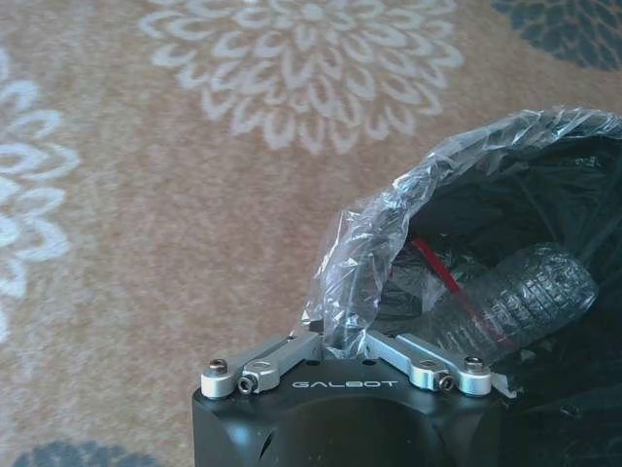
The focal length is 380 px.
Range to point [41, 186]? about 40.5cm
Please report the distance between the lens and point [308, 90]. about 49.7cm
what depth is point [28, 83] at about 42.9cm
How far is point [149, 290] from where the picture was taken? about 40.1cm
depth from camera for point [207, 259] about 42.4cm
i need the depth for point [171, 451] about 36.6cm
